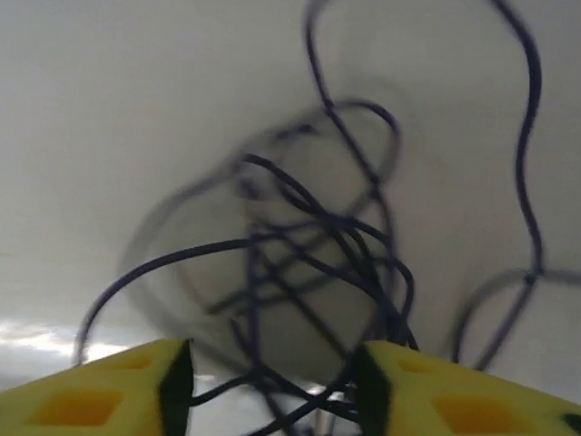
* **the purple snarl at pixel column 295, row 255 depth value (millimeters):** 117
* **pixel column 207, row 113 depth (from camera) (millimeters):** 112
* **estimated depth of pixel column 564, row 267 (millimeters):** 118
* **camera-to-pixel column 122, row 318 distance (millimeters):** 118
* **viewer distance to pixel column 29, row 77 (millimeters):** 110
* **pixel column 15, row 152 camera distance (millimeters):** 112
* **pixel column 86, row 111 range from camera (millimeters):** 111
* **estimated 3D distance, pixel column 207, row 113 to the purple snarl at pixel column 295, row 255 (millimeters):** 40
